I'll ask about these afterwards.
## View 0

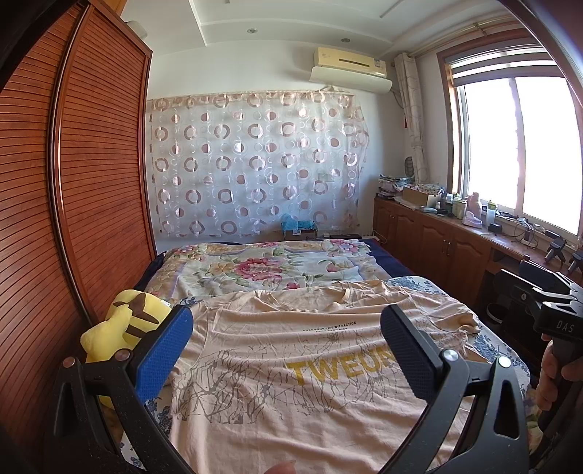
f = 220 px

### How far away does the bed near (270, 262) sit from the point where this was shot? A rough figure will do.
About 4 feet.

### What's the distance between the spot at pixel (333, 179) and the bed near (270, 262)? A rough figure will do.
About 4 feet.

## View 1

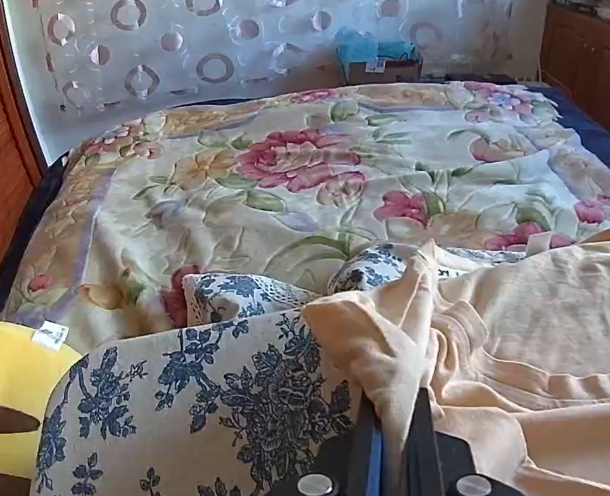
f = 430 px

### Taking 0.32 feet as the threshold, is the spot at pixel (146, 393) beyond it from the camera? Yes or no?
Yes.

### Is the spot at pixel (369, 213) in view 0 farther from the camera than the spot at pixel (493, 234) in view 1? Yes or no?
Yes.

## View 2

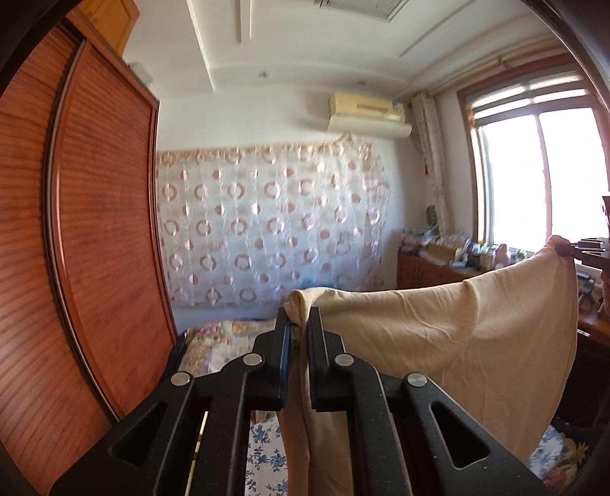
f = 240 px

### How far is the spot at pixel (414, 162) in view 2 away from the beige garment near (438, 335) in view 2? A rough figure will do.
About 8 feet.

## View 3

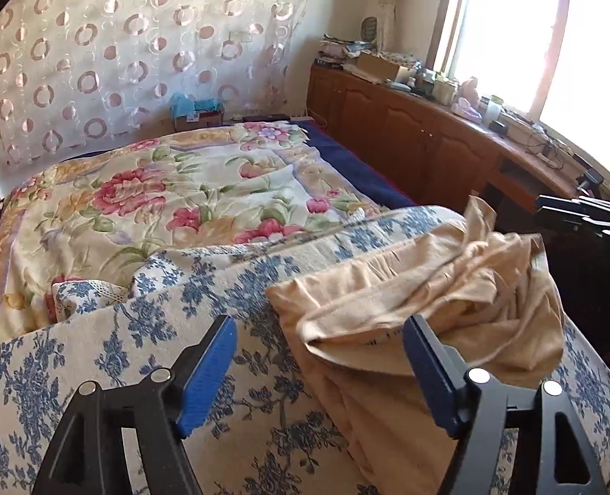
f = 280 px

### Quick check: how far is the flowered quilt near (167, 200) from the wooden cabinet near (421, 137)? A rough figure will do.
About 4 feet.

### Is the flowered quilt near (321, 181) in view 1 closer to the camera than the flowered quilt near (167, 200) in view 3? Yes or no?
No.

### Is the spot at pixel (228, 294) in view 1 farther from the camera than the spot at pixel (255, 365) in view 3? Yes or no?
Yes.

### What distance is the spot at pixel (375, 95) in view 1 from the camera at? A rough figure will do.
About 4 feet.

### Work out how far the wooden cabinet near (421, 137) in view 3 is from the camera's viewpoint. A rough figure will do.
About 4 feet.

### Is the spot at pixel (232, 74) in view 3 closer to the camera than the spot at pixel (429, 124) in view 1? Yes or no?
No.

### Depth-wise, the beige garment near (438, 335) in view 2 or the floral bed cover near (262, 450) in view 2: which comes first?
The beige garment.

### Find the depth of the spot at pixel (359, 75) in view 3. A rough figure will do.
About 5 feet.

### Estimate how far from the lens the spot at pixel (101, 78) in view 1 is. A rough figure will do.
About 5 feet.

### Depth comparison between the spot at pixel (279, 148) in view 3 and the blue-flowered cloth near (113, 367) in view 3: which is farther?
The spot at pixel (279, 148) in view 3.

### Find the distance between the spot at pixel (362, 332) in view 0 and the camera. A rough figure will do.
About 1 foot.

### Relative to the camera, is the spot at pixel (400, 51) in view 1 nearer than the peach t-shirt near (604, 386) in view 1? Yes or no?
No.

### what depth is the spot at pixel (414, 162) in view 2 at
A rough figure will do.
About 7 feet.

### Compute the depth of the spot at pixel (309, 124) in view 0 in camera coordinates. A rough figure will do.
About 6 feet.

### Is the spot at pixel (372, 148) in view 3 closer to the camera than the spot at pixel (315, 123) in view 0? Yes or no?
Yes.

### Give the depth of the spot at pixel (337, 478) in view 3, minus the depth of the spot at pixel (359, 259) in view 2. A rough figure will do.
-7 feet.

